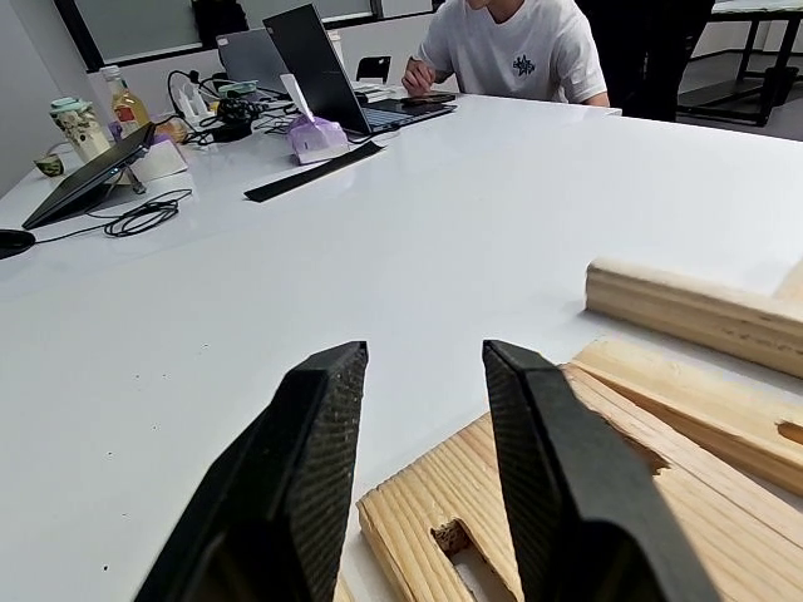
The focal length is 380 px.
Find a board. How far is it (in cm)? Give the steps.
Location: (745, 325)
Edges: (689, 340), (708, 282)
Apparent size = sqrt((708 - 689)**2 + (340 - 282)**2) = 61 px
Real size ~ 3.7 cm
Distance = focal length * real size / apparent size = 380 * 3.7 / 61 = 23.0 cm
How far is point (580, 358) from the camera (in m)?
0.223
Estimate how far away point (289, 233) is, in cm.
46.6
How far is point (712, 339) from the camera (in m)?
0.229
